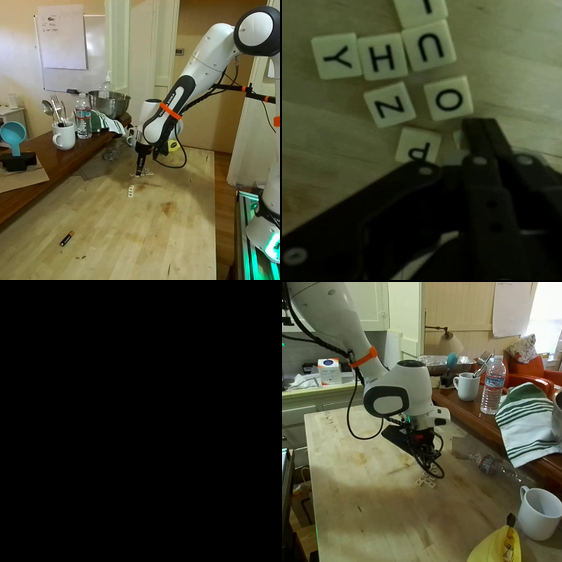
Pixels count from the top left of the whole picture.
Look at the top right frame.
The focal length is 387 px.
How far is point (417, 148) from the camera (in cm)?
17.9
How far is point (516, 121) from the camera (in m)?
0.17
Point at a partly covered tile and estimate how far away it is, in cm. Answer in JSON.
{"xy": [419, 144], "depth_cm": 17.9}
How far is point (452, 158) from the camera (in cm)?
18.1
